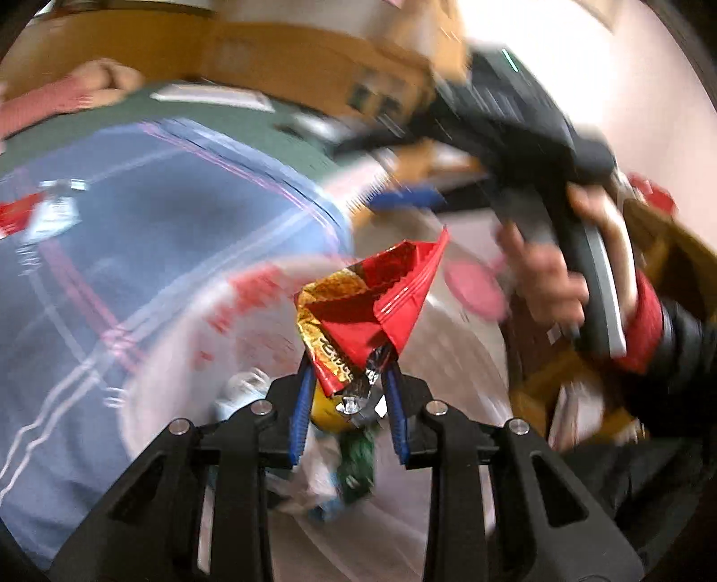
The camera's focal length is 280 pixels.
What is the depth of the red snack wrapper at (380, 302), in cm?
10.0
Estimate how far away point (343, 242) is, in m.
0.450
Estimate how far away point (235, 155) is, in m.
0.455
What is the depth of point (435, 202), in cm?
19.1
